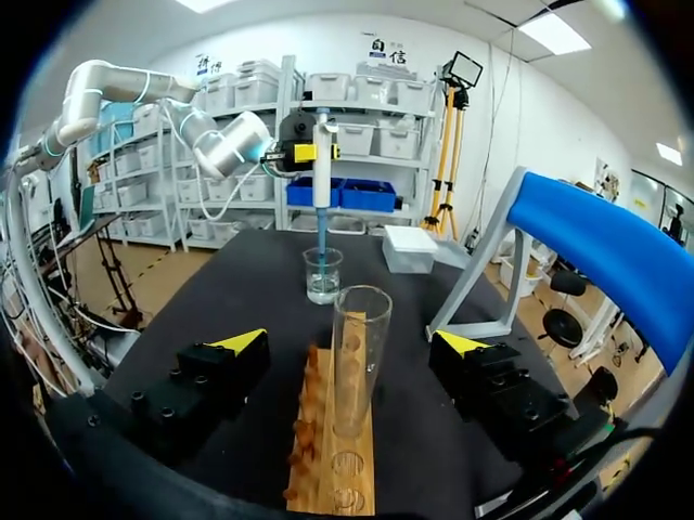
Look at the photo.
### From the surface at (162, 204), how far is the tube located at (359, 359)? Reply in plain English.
Close to 2689 mm.

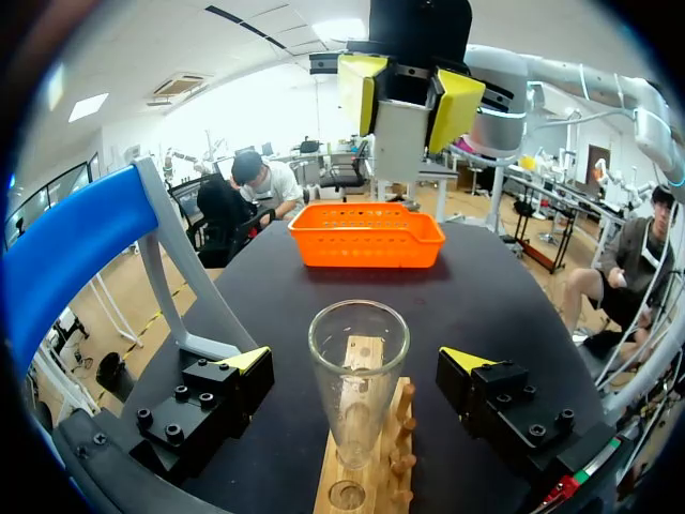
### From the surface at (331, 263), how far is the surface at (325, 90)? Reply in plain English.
Close to 5225 mm.

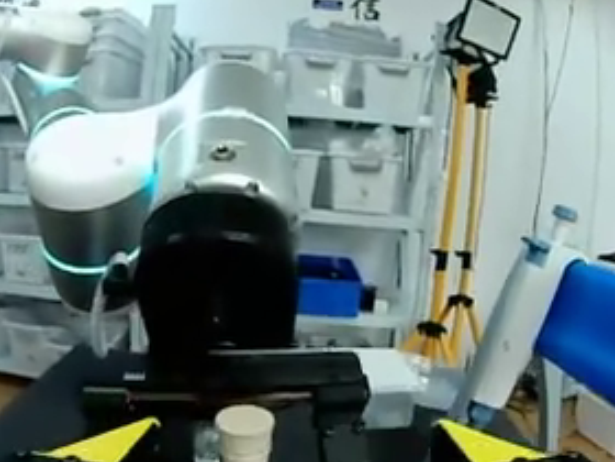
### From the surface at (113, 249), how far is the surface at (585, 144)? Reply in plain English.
Close to 2853 mm.

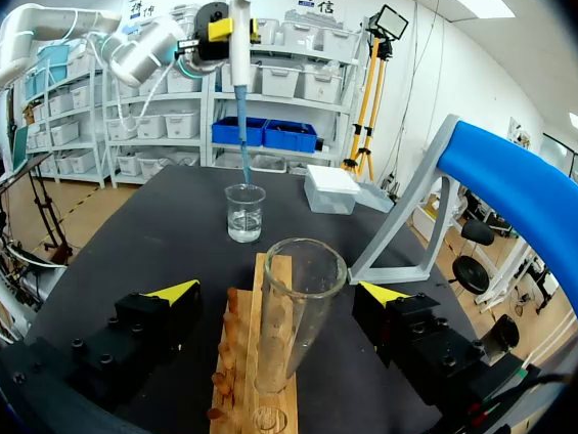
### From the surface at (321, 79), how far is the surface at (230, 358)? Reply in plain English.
Close to 1680 mm.

